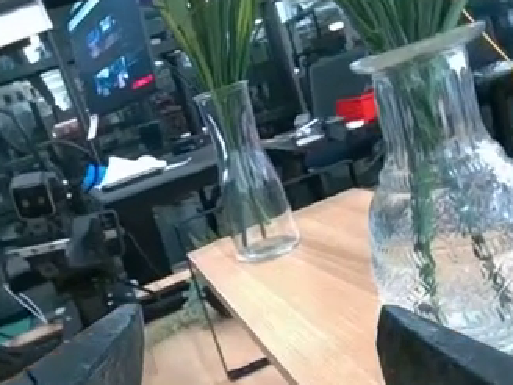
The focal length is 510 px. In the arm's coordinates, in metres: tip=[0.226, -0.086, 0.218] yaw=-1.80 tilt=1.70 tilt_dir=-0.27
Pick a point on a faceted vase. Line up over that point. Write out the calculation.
Faceted vase: pixel (462, 223)
Going straight down, the gripper lands: below the picture
Error right in the picture ≈ 0.081 m
Error up in the picture ≈ 0.090 m
Picture right, in the arm's axes = (cos(yaw), sin(yaw)) = (cos(-1.80), sin(-1.80)) = (-0.227, -0.974)
Picture up, in the arm's axes = (-sin(yaw), cos(yaw)) = (0.974, -0.227)
Move = error right · picture right + error up · picture up = 0.081 · (-0.227, -0.974) + 0.090 · (0.974, -0.227) = (0.069, -0.099) m
New position = tip + move = (0.226, -0.086) + (0.069, -0.099) = (0.295, -0.185) m
Length of the move = √(0.069² + (-0.099)²) = 0.121 m
Lined up to begin with (within 0.02 m)? 0.121 ≥ 0.02, so no
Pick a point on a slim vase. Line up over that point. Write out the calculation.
Slim vase: pixel (249, 174)
Going straight down, the gripper lands: below the picture
Error right in the picture ≈ 0.012 m
Error up in the picture ≈ 0.310 m
Picture right, in the arm's axes = (cos(yaw), sin(yaw)) = (cos(-1.80), sin(-1.80)) = (-0.227, -0.974)
Picture up, in the arm's axes = (-sin(yaw), cos(yaw)) = (0.974, -0.227)
Move = error right · picture right + error up · picture up = 0.012 · (-0.227, -0.974) + 0.310 · (0.974, -0.227) = (0.299, -0.082) m
New position = tip + move = (0.226, -0.086) + (0.299, -0.082) = (0.525, -0.168) m
Length of the move = √(0.299² + (-0.082)²) = 0.310 m
Lined up to begin with (within 0.02 m)? 0.310 ≥ 0.02, so no
